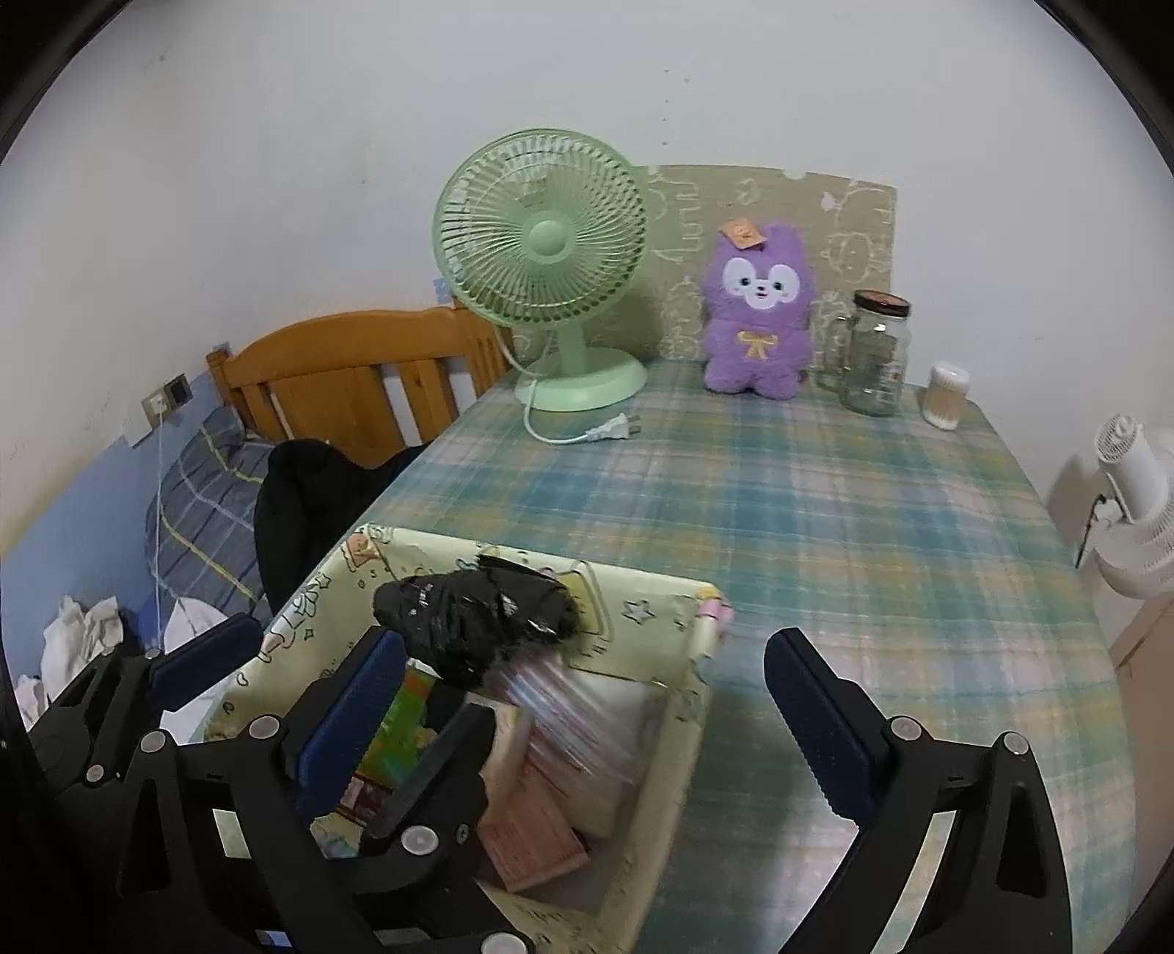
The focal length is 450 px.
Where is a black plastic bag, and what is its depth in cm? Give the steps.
Location: (458, 621)
Edges: (462, 569), (490, 665)
Apparent size = sqrt((490 - 462)^2 + (665 - 569)^2) = 100 px
Real size ≈ 4.0 cm
Distance = focal length * real size / apparent size = 450 * 4.0 / 100 = 18.0 cm
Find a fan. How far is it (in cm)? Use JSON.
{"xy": [540, 227], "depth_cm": 35.5}
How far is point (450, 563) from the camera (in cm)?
21.9
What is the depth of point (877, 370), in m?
0.418
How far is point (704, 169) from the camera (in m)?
0.435
